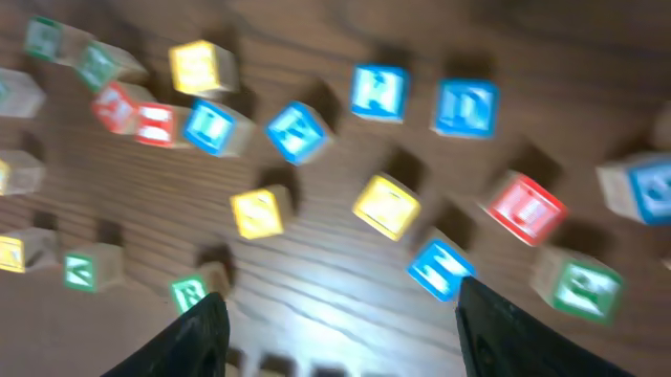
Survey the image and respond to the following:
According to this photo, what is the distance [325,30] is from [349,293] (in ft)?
0.633

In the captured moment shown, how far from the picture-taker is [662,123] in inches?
7.78

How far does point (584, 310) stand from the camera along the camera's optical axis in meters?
0.194

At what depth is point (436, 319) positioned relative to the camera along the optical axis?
0.804 feet

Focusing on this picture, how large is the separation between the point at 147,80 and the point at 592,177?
0.332 m

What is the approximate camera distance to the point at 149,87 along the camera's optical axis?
27.7 cm

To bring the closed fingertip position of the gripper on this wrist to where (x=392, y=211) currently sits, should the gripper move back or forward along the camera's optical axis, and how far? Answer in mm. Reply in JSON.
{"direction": "forward", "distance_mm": 119}

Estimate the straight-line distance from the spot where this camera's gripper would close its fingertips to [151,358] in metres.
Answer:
0.047

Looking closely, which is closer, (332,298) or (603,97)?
(603,97)

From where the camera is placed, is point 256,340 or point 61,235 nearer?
point 256,340

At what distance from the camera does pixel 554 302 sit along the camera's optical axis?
0.197 m

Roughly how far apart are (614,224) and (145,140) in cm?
32.3

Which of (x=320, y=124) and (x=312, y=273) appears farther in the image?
(x=312, y=273)

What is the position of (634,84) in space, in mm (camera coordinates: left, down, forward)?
(-180, -61, 201)

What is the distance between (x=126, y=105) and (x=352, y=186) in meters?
0.178

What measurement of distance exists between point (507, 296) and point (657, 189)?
0.105m

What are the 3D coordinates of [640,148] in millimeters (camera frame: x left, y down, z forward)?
(-186, -23, 204)

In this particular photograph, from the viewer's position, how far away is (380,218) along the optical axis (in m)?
0.215

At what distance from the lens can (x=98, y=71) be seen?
0.252 meters

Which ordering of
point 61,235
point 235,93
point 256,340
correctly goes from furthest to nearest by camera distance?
1. point 61,235
2. point 256,340
3. point 235,93

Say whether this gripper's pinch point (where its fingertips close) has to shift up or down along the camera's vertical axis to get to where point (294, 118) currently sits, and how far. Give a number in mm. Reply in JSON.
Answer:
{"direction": "up", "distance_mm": 79}

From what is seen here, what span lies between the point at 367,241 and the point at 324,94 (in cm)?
11.1

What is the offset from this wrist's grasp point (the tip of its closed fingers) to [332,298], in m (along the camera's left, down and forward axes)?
(-0.001, 0.052, 0.167)

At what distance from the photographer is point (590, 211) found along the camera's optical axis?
8.42 inches

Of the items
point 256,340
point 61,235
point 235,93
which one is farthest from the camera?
point 61,235

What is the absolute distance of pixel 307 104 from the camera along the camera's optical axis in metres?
0.248

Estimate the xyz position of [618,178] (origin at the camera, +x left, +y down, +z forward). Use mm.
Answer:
(-162, -5, 191)
